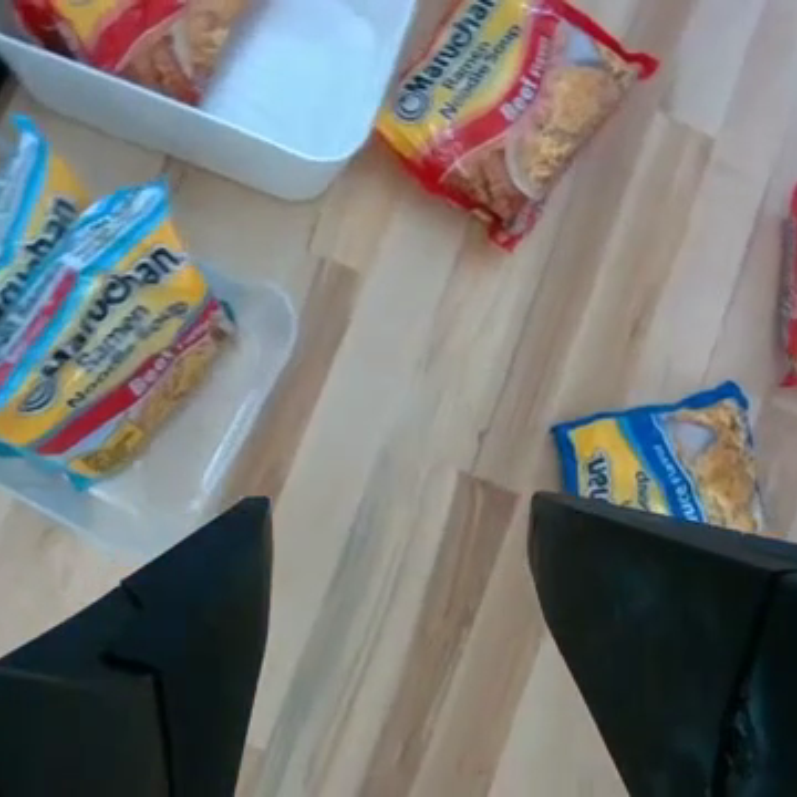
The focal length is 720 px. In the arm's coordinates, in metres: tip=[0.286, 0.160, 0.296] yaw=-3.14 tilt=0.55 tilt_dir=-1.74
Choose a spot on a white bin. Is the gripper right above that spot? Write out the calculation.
White bin: at (275, 87)
Spot straight below the gripper: (301, 543)
Gap right in the image ≈ -0.018 m
Gap up in the image ≈ 0.258 m
Image right, in the arm's axes = (cos(yaw), sin(yaw)) = (cos(-3.14), sin(-3.14)) = (-1.000, -0.002)
Image up, in the arm's axes = (-sin(yaw), cos(yaw)) = (0.002, -1.000)
Move = gap right · image right + gap up · image up = -0.018 · (-1.000, -0.002) + 0.258 · (0.002, -1.000) = (0.019, -0.258) m
Target = tip + move = (0.286, 0.160) + (0.019, -0.258) = (0.305, -0.098) m
Distance to move = √(0.019² + (-0.258)²) = 0.259 m
Lined up (within 0.02 m)? 0.259 ≥ 0.02, so no
